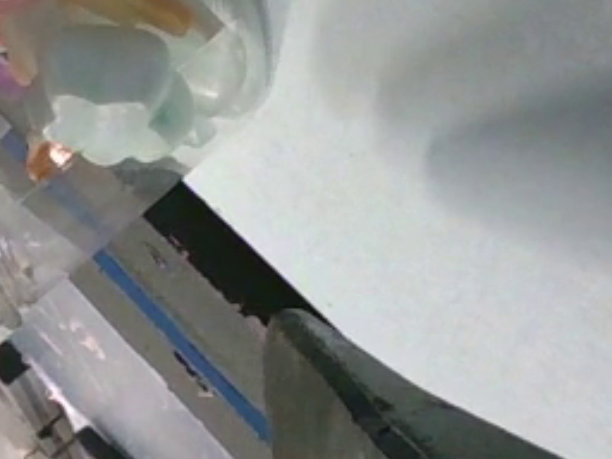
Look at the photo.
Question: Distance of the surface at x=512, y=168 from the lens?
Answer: 12.6 cm

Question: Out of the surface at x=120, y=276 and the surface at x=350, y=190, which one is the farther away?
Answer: the surface at x=120, y=276

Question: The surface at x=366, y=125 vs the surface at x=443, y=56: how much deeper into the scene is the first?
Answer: 2.3 cm

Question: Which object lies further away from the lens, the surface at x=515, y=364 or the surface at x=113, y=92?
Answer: the surface at x=515, y=364

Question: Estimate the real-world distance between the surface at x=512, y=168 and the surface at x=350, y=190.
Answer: 3.9 cm

